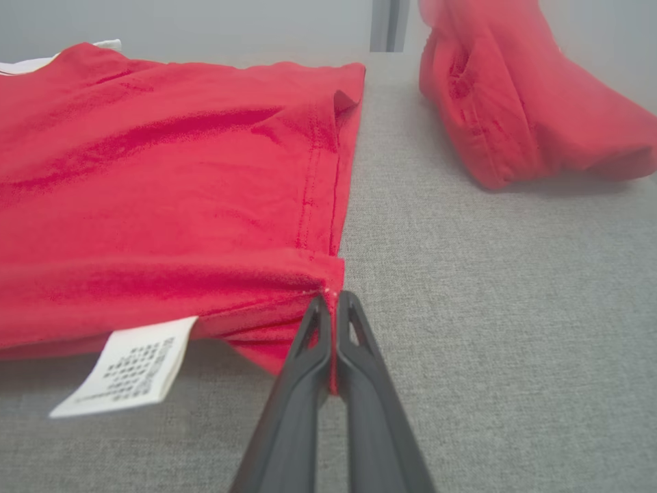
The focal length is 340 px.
Q1. What's the camera's distance to point (212,163)?
A. 25.4 inches
B. 45.7 inches
C. 7.8 inches
D. 14.1 inches
A1. C

Q2. Please give distance of point (117,180) from point (212,163).
A. 3.2 inches
B. 2.0 inches
A2. B

Q3. Distance from point (505,265) to point (135,123)?
A. 2.5 inches
B. 4.7 inches
C. 1.3 inches
D. 8.9 inches
A3. D

Q4. how far between point (499,206) and point (77,246)
A. 8.6 inches
B. 4.0 inches
A4. A

Q5. What's the distance from my viewpoint to point (135,123)?
A. 12.6 inches
B. 8.4 inches
A5. B

